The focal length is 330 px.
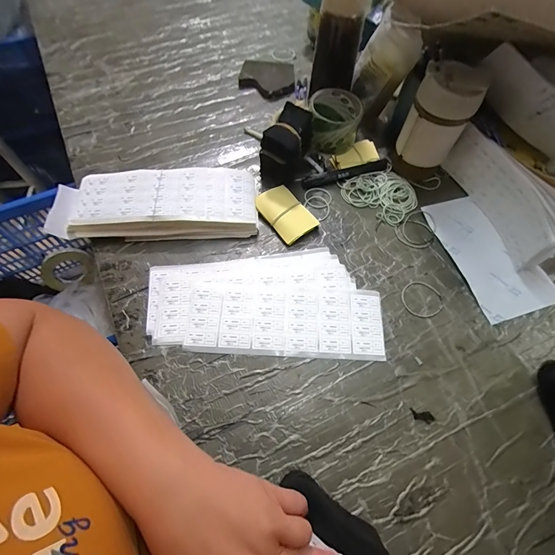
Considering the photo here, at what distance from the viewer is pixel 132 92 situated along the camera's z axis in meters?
0.620

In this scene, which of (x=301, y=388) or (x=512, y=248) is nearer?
(x=301, y=388)

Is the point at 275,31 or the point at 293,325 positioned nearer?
the point at 293,325

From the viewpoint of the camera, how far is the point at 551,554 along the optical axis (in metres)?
0.327

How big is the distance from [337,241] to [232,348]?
0.721ft

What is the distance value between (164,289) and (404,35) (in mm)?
490

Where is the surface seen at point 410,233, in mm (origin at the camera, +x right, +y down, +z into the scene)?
(203, -68, 497)

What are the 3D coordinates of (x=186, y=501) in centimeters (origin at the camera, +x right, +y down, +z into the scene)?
(-6.6, 16.1, 23.4)

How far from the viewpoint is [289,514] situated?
0.258 m

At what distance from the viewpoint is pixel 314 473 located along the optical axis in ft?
1.162

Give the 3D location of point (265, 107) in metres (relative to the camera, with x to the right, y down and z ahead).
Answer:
(-0.022, -0.324, 0.623)

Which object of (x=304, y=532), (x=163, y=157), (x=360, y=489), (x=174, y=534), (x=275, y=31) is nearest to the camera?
(x=174, y=534)

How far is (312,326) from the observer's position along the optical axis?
0.427 m

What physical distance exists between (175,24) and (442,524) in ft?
3.240

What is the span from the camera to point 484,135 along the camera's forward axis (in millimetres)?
458

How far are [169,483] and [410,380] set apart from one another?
29.4cm

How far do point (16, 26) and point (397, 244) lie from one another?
1048 millimetres

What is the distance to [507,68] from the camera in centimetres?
42.0

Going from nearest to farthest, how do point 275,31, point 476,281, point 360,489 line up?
1. point 360,489
2. point 476,281
3. point 275,31

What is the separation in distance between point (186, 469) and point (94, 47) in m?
0.781

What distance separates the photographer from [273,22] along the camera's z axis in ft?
2.428

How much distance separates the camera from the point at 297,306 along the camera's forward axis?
1.434 ft

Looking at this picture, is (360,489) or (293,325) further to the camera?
(293,325)
